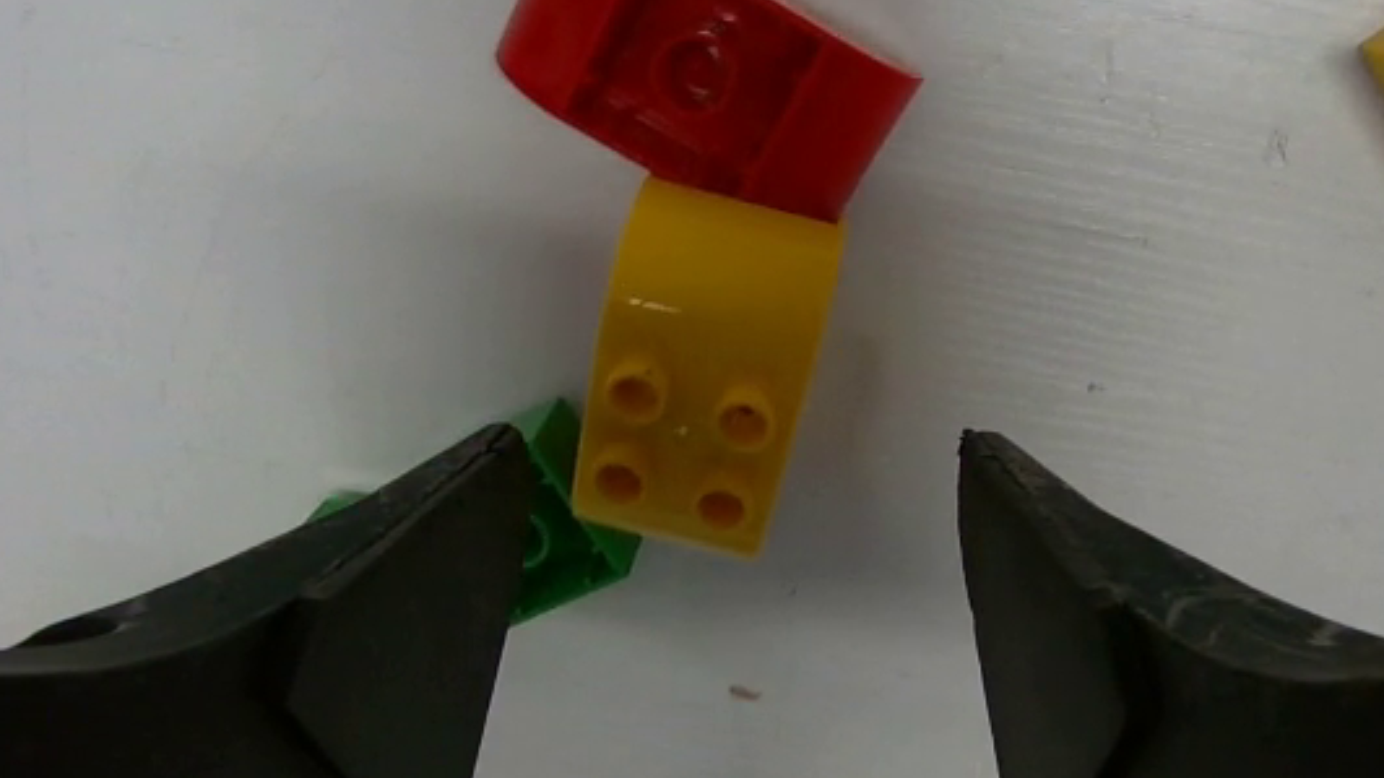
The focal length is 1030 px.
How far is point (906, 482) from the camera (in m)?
0.20
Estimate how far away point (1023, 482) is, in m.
0.12
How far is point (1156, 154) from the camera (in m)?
0.17
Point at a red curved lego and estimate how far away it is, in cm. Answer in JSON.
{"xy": [706, 55], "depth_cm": 15.4}
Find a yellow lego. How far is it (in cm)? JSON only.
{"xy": [706, 368], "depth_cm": 15.0}
